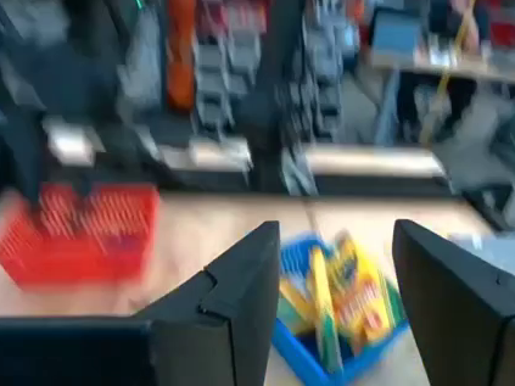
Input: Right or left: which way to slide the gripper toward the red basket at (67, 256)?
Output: left
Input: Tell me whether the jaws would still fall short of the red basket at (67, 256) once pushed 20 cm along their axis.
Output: yes
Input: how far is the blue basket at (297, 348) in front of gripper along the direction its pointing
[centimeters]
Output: about 17.3 cm
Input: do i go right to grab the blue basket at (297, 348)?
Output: no
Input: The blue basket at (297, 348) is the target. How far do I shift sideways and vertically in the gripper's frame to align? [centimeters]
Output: 1.1 cm left, then 21.6 cm down
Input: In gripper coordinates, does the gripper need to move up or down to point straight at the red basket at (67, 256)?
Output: down
